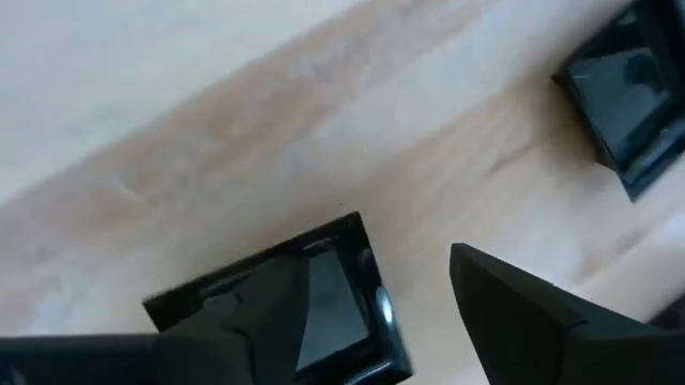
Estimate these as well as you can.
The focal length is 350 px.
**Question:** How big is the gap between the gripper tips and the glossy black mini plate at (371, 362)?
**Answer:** approx. 3.8 centimetres

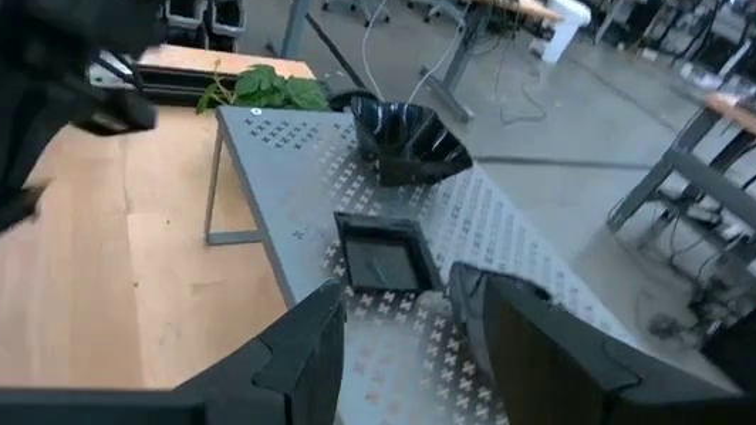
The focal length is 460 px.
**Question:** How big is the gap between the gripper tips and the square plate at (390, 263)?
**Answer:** approx. 18.4 centimetres

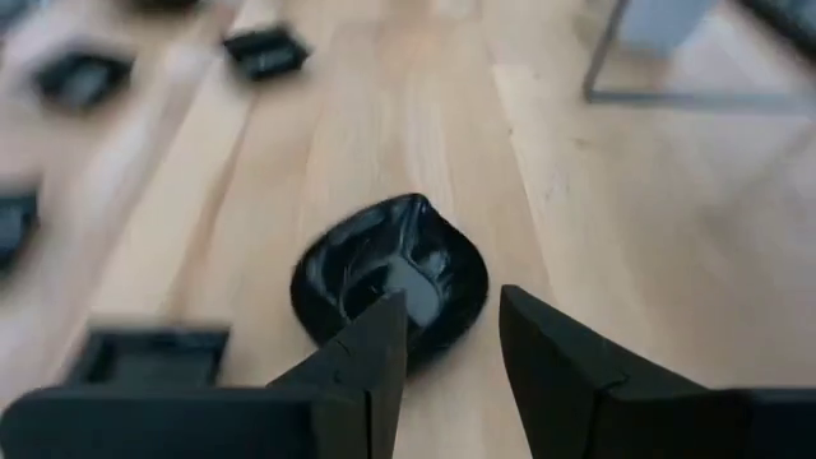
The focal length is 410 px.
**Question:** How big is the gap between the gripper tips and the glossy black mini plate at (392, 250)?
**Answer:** approx. 8.4 centimetres

